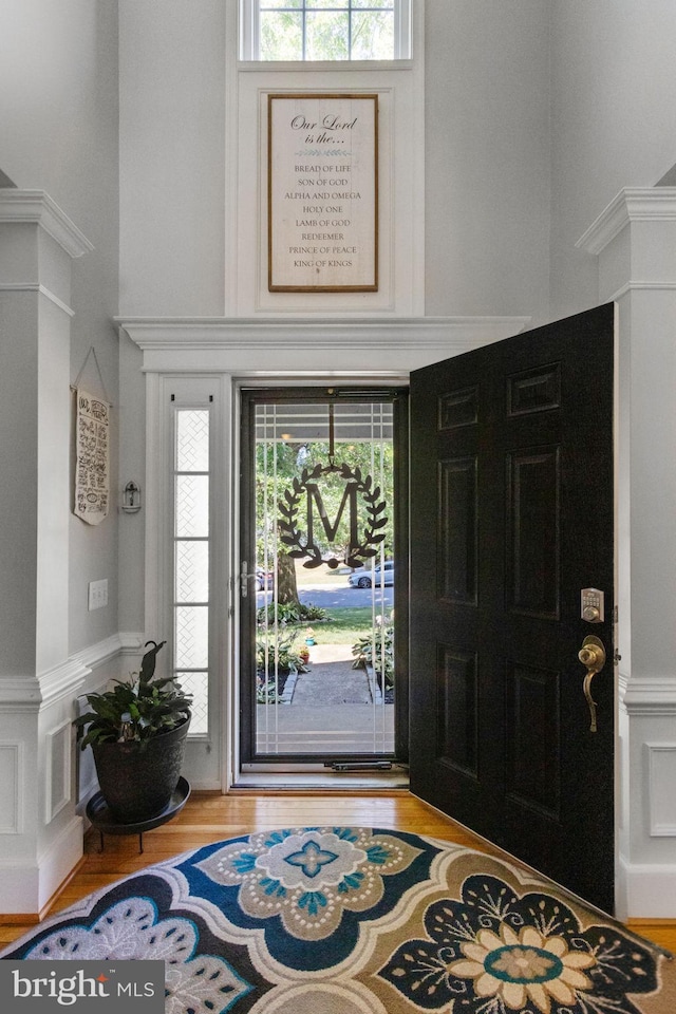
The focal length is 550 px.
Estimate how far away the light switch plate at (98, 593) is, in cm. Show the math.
Edge pixels: (98, 580), (98, 609)
Real size ≈ 13.4 cm
Apparent size = 609 - 580 = 29 px
Distance from the camera = focal length * real size / apparent size = 550 * 13.4 / 29 = 254.1 cm
